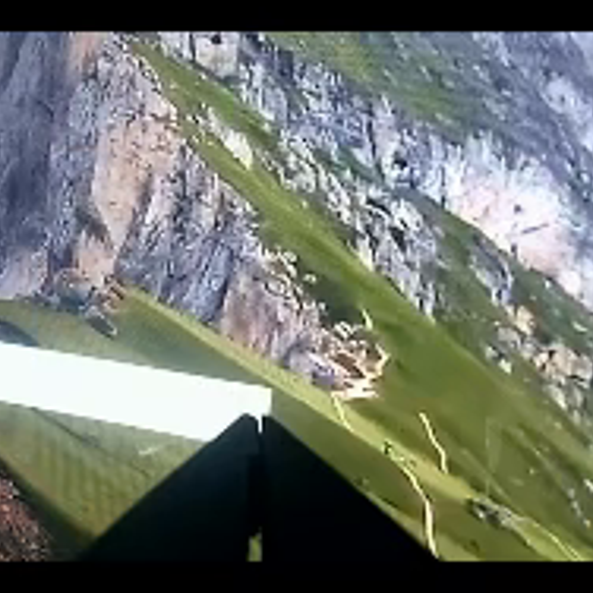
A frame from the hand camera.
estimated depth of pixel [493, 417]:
0.374 metres
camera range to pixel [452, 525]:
0.376 metres
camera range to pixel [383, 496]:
0.382 metres
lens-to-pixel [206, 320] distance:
0.398 metres
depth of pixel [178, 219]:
0.401 metres
